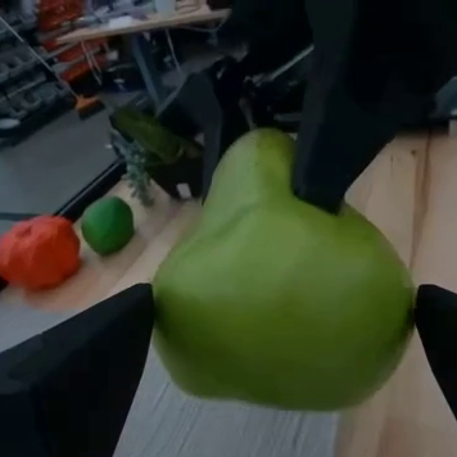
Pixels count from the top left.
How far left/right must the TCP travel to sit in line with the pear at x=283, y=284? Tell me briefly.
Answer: I'd say 0.4 cm left.
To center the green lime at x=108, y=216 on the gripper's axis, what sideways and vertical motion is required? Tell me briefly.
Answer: Move 16.1 cm left and 7.1 cm down.
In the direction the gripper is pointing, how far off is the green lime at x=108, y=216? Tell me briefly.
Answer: 30.6 cm forward.
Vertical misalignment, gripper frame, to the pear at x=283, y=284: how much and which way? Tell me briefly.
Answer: Go 1.2 cm up.
